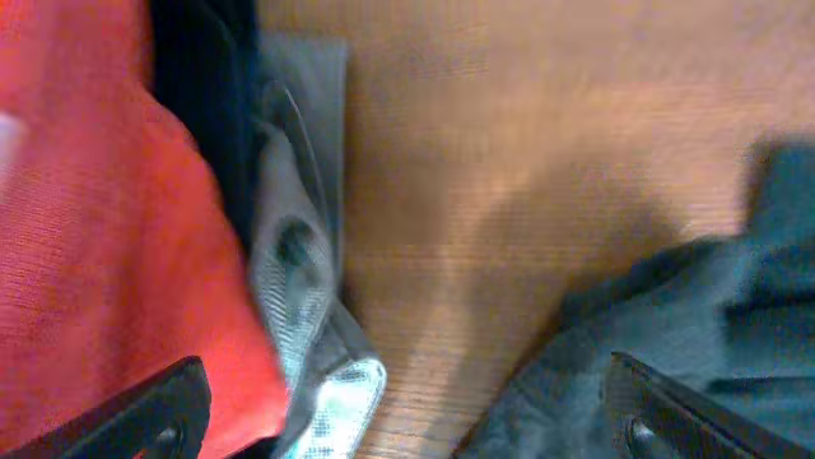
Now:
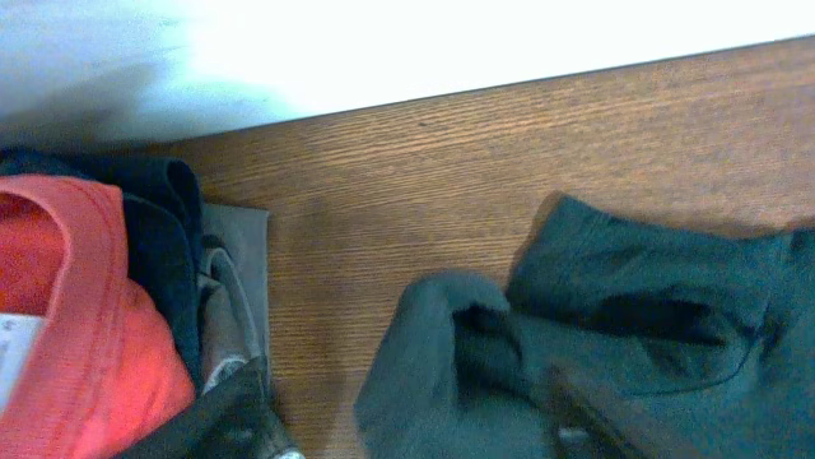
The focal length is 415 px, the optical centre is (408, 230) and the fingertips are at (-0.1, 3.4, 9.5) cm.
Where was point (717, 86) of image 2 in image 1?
out of view
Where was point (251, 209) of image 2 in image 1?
[325, 39]
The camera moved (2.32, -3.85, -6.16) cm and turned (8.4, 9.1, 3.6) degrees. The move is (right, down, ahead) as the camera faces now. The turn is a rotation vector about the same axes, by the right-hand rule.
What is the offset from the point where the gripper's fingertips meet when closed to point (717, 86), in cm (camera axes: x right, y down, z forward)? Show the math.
Same point in image 1: out of view, so can't triangulate
Depth ≈ 21.4 cm
Right of the camera ≈ 16.2 cm
Down from the camera ≈ -7.6 cm
Offset = (right, down, depth) − fingertips = (16.2, -7.6, 21.4) − (-0.1, 3.4, 9.5) = (16.3, -11.0, 11.9) cm
If I closed now, would that point be between the fingertips? no
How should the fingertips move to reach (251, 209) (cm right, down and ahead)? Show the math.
Same point in image 1: (325, 39)
Lens distortion: small
With the camera's turn undone = (325, 39) rotated by (-8.4, -9.1, -3.6) degrees = (250, 109)
Parallax in y = 109 − 209 = -100 px
Pixels from centre = 109 − 230 = -121 px
Depth = (focal length × move down − pixels from centre × move ahead) ÷ parallax = (415 × (-3.85) − (-121) × (-6.16)) ÷ (-100) = (-1597.75 − 745.36) ÷ (-100) = -2343.11 ÷ (-100) = 23.4 cm
Right of the camera = (x − centre x) × depth ÷ focal length = (251 − 408) × 23.4 ÷ 415 = -8.9 cm
Down from the camera = (y − centre y) × depth ÷ focal length = (209 − 230) × 23.4 ÷ 415 = -1.2 cm
Offset = (right, down, depth) − fingertips = (-8.9, -1.2, 23.4) − (-0.1, 3.4, 9.5) = (-8.8, -4.6, 13.9) cm
If I closed now, would that point be between the fingertips? no
